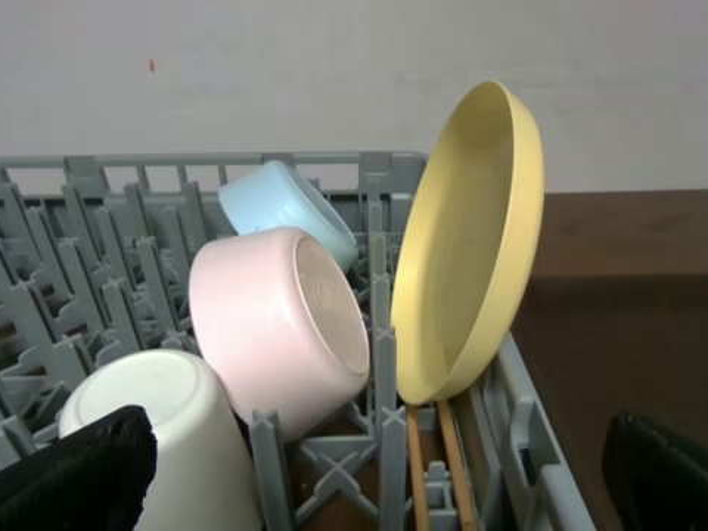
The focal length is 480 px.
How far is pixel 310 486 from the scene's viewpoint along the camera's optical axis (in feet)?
0.873

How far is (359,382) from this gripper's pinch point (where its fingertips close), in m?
0.157

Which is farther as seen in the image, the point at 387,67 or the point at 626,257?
the point at 387,67

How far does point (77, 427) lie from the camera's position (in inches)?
7.00

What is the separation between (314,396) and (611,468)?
0.160m

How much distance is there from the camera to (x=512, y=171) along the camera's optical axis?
198 mm

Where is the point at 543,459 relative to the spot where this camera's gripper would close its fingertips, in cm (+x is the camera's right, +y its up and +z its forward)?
(7.1, -4.2, 8.7)

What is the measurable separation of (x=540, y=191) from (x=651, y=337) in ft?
0.818

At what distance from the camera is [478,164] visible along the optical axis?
0.311 meters

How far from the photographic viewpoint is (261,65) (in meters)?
0.542

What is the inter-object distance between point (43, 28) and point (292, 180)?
1.265ft

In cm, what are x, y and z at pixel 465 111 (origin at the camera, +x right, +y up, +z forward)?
(7.0, 9.7, 29.7)

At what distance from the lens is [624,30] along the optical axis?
1.740 feet

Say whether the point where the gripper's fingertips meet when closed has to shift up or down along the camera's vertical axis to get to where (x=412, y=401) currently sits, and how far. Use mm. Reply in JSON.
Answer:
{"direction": "down", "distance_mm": 43}

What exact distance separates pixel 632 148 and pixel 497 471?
54.2 centimetres

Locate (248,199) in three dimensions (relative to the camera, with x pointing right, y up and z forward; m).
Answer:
(-0.071, 0.045, 0.329)

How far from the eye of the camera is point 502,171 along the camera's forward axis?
0.926 feet

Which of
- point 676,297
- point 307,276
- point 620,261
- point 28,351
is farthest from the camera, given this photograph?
point 620,261

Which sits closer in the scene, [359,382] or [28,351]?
[359,382]

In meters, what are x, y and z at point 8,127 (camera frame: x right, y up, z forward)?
(-0.400, 0.160, 0.567)

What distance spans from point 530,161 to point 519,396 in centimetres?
9.9

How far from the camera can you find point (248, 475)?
0.219 metres

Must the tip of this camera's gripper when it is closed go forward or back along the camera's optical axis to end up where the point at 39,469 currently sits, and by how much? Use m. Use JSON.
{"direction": "back", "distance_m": 0.024}

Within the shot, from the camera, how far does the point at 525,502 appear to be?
18.3 cm

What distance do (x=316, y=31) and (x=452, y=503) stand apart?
481 millimetres

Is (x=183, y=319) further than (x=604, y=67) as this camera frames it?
No

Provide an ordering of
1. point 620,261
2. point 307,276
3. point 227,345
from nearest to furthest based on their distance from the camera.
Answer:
point 227,345 → point 307,276 → point 620,261
